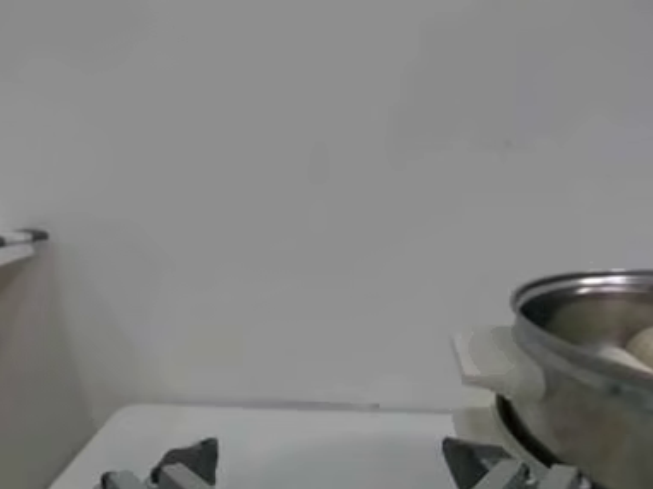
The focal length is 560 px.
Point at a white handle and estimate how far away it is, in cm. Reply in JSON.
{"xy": [496, 366], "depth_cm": 33.0}
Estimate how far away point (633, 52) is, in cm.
56.8
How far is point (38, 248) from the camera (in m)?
0.701
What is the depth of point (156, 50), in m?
0.617
